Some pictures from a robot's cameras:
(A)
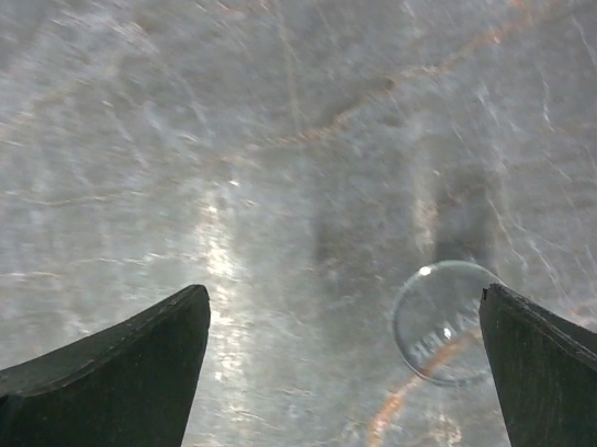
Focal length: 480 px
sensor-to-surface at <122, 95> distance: 22.9 cm
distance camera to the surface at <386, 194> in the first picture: 21.1 cm
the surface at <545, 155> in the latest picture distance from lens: 19.7 cm
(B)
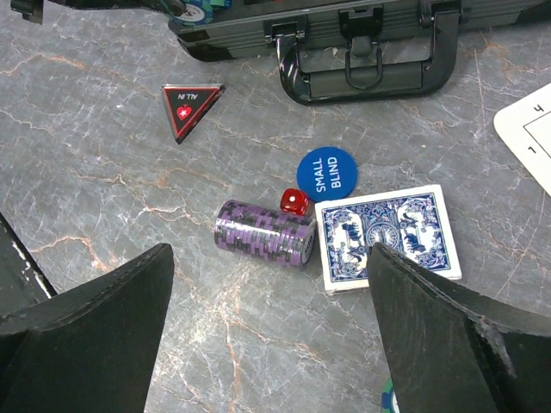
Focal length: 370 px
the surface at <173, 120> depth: 34.8 cm
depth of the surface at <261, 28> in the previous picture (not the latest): 21.5 cm
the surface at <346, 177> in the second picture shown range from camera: 29.5 cm
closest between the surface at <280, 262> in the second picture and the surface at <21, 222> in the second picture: the surface at <280, 262> in the second picture
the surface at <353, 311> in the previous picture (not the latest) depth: 21.8 cm
